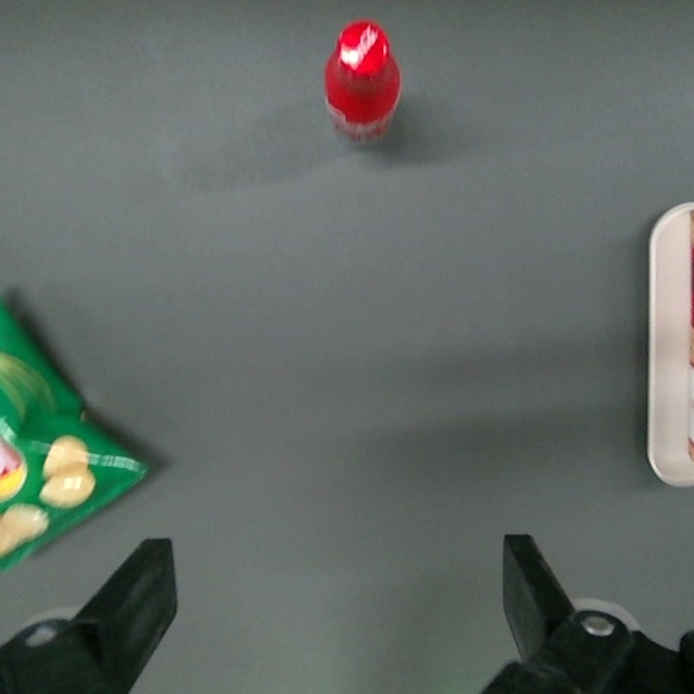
Does the green chips bag at (3, 448) appear on the left or right relative to the tool tip?
A) right
B) left
B
What depth does the camera see the green chips bag at (3, 448) at?
A) 75.0 centimeters
B) 208.8 centimeters
C) 125.1 centimeters
D) 45.0 centimeters
D
